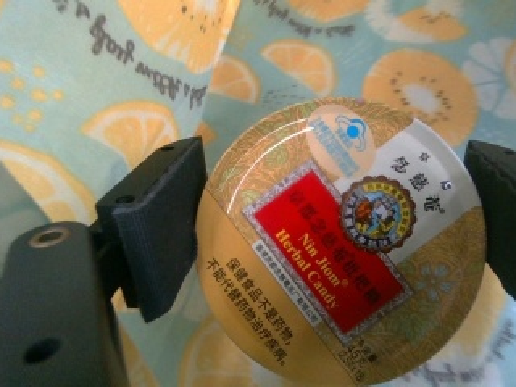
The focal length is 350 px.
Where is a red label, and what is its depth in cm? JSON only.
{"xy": [353, 284], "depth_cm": 7.6}
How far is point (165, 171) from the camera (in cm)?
7.6
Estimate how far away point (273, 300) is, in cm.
7.6
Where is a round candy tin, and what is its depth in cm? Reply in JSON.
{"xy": [341, 224], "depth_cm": 7.6}
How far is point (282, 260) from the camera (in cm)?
7.6
